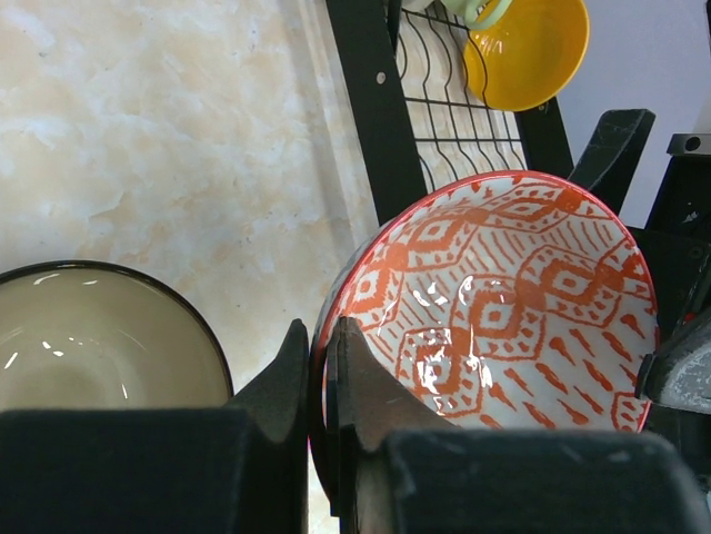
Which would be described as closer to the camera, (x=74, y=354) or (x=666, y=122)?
(x=74, y=354)

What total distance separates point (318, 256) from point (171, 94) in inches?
5.87

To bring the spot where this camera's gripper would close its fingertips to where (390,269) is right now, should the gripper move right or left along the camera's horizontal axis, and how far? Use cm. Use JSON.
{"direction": "right", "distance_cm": 2.0}

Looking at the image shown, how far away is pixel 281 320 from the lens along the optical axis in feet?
1.077

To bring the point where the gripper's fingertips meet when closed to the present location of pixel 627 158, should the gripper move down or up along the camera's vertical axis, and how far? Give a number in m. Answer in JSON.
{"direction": "up", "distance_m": 0.067}

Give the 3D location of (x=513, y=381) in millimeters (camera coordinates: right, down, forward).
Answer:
(55, 40, 172)

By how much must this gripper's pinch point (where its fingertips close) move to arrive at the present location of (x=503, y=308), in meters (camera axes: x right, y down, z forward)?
(0.061, -0.005, 0.024)

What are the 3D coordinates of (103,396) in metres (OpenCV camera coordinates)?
(-0.131, 0.068, 0.242)

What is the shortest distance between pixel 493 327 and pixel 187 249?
19.5 cm

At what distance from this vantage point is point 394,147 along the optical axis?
35.1 centimetres

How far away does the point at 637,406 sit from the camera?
160mm

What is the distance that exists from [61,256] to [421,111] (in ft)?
1.178

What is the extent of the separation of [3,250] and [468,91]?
0.477 metres

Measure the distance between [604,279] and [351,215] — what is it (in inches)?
9.88

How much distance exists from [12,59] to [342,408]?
273 millimetres

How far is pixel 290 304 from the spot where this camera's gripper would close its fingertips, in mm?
190

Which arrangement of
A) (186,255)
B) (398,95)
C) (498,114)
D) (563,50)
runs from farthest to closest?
(498,114) > (563,50) > (398,95) > (186,255)

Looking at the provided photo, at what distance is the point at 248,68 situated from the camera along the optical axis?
13.58 inches

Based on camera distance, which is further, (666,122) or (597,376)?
(666,122)

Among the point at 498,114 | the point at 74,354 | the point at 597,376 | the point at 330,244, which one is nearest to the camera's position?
the point at 597,376

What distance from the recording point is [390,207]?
363mm

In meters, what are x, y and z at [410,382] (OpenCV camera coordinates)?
(0.018, 0.039, 0.164)

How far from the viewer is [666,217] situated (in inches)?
8.75

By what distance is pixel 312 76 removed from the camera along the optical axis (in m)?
0.389

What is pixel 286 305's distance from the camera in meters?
0.332

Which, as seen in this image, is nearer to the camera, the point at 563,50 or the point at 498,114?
the point at 563,50

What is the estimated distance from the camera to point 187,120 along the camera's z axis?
30.4 centimetres
